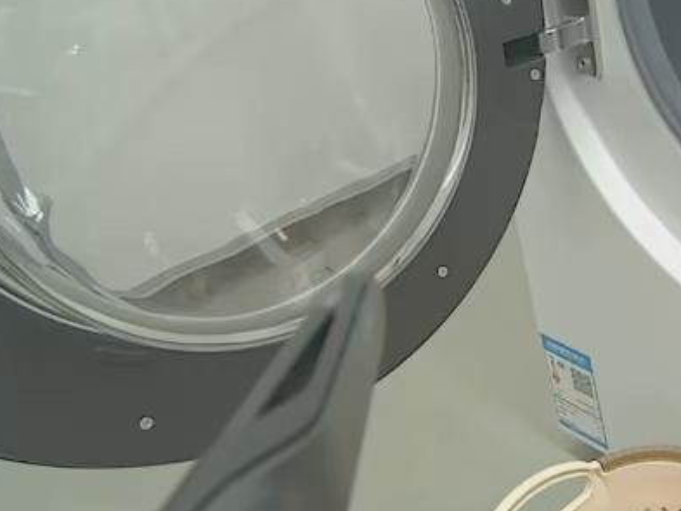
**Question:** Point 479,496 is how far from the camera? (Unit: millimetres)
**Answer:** 811

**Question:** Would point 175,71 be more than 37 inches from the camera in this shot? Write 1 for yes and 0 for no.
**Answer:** 0

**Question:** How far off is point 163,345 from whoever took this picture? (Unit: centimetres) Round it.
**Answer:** 47

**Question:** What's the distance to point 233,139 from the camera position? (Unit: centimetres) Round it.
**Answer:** 48

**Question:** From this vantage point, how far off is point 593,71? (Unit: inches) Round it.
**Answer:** 23

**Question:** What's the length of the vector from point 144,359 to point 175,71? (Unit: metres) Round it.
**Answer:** 0.16

